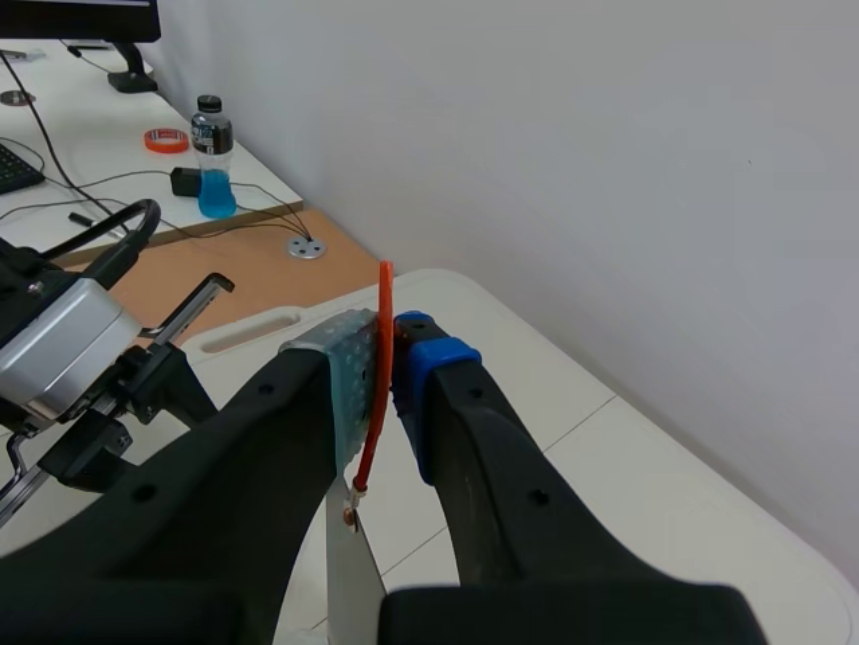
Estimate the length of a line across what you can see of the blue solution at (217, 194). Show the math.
Actual size ≈ 8.9 cm
Edges: (217, 171), (217, 218)
Apparent size = 218 − 171 = 47 px
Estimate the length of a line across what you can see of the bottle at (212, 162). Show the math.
Actual size ≈ 22.4 cm
Edges: (210, 95), (215, 217)
Apparent size = √((215 − 210)² + (217 − 95)²) = 122 px
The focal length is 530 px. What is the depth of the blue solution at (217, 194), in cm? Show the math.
Distance = focal length × actual size / apparent size = 530 × 8.9 / 47 = 100.4 cm
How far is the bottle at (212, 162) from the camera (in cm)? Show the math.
Distance = focal length × actual size / apparent size = 530 × 22.4 / 122 = 97.3 cm
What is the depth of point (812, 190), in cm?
48.0
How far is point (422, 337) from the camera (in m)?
0.112
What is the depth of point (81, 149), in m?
1.090
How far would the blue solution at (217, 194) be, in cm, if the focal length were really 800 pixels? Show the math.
Distance = focal length × actual size / apparent size = 800 × 8.9 / 47 = 151.5 cm
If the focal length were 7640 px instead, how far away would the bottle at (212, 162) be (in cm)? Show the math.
Distance = focal length × actual size / apparent size = 7640 × 22.4 / 122 = 1402.8 cm
